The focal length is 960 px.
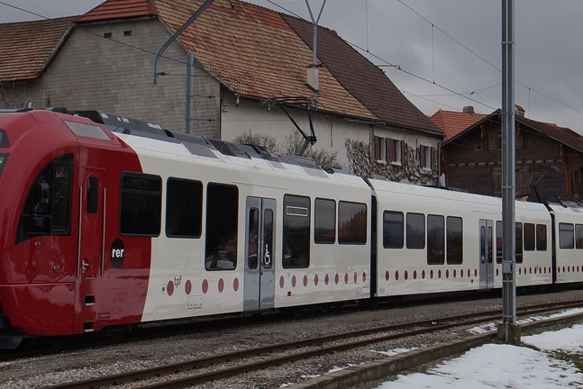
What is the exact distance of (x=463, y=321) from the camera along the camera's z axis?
60.0 feet

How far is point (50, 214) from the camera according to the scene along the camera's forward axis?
11.9 metres

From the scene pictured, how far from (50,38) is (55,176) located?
3327cm

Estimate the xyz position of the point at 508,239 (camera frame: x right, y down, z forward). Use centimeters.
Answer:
(351, 73, 1557)

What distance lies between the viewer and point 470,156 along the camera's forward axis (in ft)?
191

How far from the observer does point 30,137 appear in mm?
11953

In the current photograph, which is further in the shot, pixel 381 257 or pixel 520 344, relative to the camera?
pixel 381 257

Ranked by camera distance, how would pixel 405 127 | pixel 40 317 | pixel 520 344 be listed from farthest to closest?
1. pixel 405 127
2. pixel 520 344
3. pixel 40 317

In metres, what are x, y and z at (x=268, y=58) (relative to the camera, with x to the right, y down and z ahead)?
(-0.98, -5.74, 40.24)

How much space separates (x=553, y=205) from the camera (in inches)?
1281

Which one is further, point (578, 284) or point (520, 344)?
point (578, 284)

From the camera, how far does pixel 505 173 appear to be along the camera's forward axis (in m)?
15.8

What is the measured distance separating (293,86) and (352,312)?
20.1 meters

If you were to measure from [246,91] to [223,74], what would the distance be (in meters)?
1.13

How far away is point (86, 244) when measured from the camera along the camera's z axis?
12.4m

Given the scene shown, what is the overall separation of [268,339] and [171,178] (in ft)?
9.34

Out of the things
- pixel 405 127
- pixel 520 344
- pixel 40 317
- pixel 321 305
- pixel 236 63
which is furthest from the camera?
pixel 405 127

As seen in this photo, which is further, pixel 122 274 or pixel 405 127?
pixel 405 127

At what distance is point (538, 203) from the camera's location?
3118cm

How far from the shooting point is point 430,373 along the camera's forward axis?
1180 cm

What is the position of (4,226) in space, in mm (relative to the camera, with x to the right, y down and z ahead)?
(-3383, 371, 11470)

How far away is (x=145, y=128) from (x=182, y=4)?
24.4m

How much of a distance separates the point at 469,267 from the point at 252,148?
1049 centimetres
